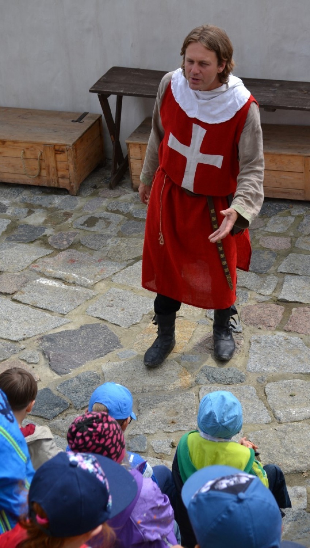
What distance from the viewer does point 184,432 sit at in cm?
317

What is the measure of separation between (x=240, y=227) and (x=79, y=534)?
6.17ft

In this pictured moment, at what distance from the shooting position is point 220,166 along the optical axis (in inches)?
121

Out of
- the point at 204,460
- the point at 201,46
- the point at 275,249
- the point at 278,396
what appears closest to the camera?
the point at 204,460

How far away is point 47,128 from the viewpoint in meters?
5.86

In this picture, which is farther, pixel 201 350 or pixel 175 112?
pixel 201 350

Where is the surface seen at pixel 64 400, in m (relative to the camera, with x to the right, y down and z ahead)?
(-0.48, 0.68, 3.39)

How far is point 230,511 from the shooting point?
1.38 metres

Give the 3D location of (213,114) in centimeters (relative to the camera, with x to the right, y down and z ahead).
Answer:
(28, -75, 299)

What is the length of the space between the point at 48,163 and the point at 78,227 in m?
0.82

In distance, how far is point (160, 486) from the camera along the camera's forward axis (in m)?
2.45

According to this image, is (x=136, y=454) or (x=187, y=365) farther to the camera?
(x=187, y=365)

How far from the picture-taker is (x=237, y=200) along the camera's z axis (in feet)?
9.65

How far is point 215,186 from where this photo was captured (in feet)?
10.3

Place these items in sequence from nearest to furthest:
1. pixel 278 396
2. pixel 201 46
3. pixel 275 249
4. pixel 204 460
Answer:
pixel 204 460
pixel 201 46
pixel 278 396
pixel 275 249

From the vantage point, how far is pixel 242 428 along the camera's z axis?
3.16m

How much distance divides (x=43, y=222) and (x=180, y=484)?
334cm

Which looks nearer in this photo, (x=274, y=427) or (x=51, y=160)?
(x=274, y=427)

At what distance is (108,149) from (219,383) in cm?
348

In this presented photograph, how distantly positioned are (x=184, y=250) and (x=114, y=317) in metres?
0.94

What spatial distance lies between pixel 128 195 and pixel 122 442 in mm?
3900

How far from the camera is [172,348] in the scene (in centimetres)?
377

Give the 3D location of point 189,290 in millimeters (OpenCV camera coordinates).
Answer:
(183, 91, 3408)
